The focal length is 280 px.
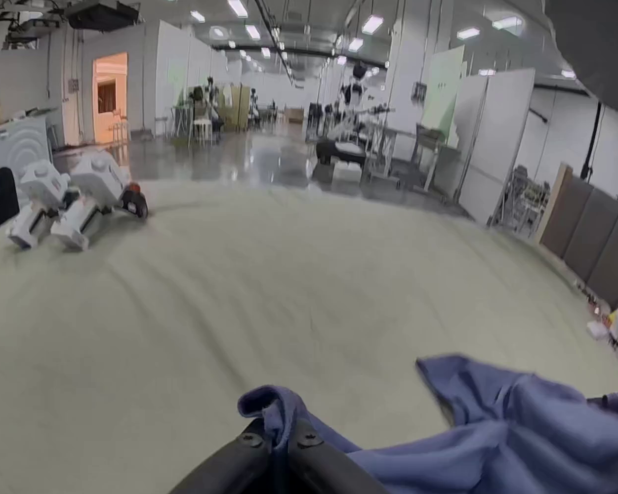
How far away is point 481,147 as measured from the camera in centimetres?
273.6

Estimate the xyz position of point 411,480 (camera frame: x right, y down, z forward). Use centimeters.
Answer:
(8.8, 17.8, 15.9)

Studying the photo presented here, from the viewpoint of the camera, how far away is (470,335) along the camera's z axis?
1.324 feet

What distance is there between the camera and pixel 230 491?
5.2 centimetres

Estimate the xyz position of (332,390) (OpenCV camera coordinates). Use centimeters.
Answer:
(2.8, 15.5, 27.9)

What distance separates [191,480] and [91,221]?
2.066ft

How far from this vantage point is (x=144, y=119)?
5.23 m

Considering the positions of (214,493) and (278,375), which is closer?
(214,493)

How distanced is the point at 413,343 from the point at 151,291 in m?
0.40

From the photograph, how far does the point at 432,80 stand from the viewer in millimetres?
3603

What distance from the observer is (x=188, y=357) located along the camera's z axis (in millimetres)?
283

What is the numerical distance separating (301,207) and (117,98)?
6867 millimetres

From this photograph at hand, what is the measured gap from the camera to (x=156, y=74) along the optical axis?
4.84m

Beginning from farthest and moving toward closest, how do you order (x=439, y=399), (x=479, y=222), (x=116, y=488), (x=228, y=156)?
(x=228, y=156), (x=479, y=222), (x=439, y=399), (x=116, y=488)

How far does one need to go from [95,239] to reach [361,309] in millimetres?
561

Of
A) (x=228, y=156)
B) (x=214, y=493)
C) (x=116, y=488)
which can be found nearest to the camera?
(x=214, y=493)

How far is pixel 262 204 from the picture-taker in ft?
2.49

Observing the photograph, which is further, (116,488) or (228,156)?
(228,156)

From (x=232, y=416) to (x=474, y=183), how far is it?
3.43 m

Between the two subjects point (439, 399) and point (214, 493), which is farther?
point (439, 399)

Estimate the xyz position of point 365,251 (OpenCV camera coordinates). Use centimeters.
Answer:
(12.2, 0.8, 60.0)

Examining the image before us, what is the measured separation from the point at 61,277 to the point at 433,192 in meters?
4.02

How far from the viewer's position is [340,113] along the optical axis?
3822 mm
